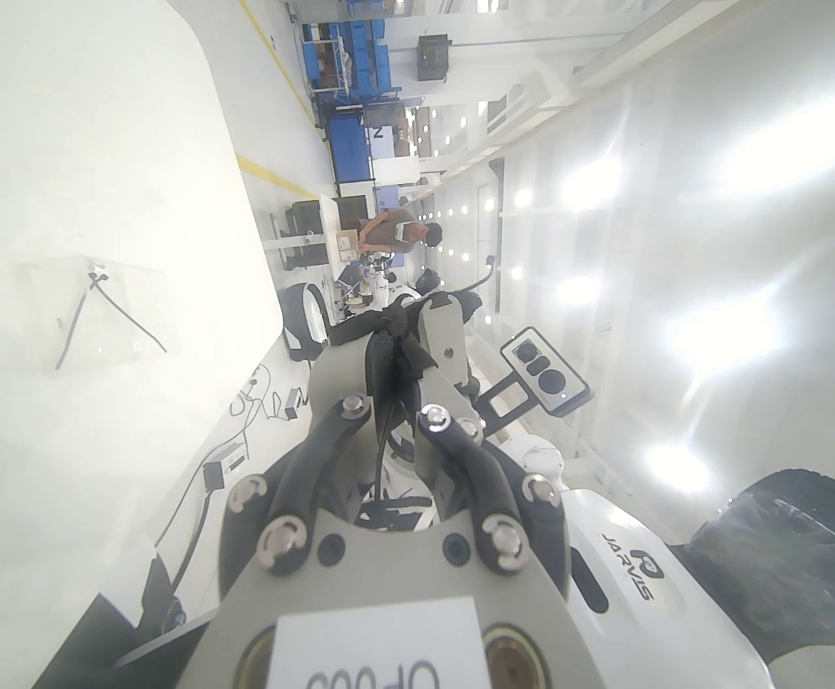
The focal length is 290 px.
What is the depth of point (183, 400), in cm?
38.4
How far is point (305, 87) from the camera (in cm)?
486.8
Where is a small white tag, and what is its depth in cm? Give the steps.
Location: (425, 644)
Endpoints: (274, 643), (482, 643)
Apparent span = 482 - 274 = 208 px
Real span ≈ 3.5 cm
Distance = focal length * real span / apparent span = 290 * 3.5 / 208 = 4.9 cm
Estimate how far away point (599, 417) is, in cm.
433.0
